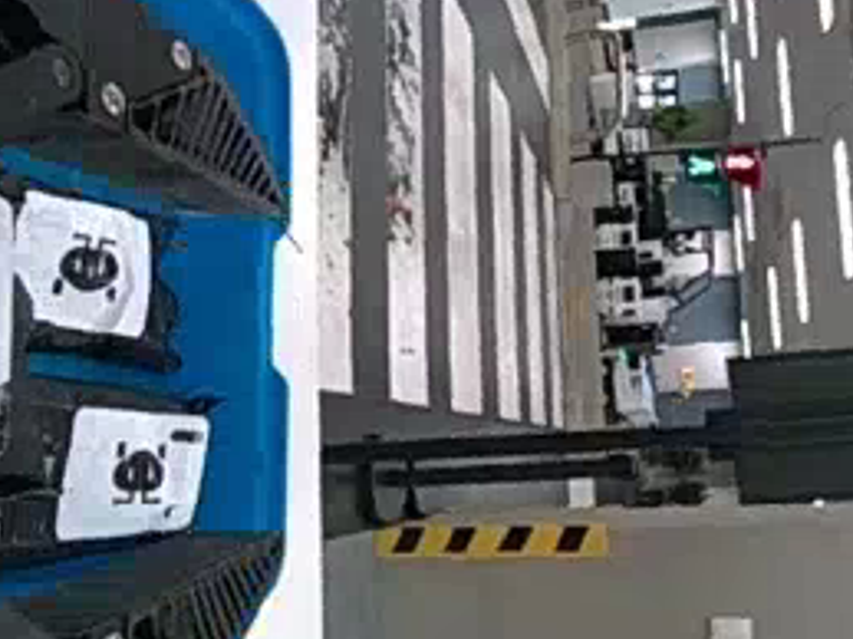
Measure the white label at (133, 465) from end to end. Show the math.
True size ≈ 5.5 cm
Endpoints: (128, 534), (138, 412)
Size in pixels = sqrt((138 - 128)^2 + (534 - 412)^2) = 122 px
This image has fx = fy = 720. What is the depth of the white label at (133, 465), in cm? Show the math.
Distance from the camera = focal length * true size / size in pixels = 720 * 5.5 / 122 = 32.5 cm
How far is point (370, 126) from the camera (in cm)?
260.3
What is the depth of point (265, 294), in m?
0.40
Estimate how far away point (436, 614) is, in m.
2.41
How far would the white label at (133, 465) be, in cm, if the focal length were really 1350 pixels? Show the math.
Distance from the camera = focal length * true size / size in pixels = 1350 * 5.5 / 122 = 60.9 cm
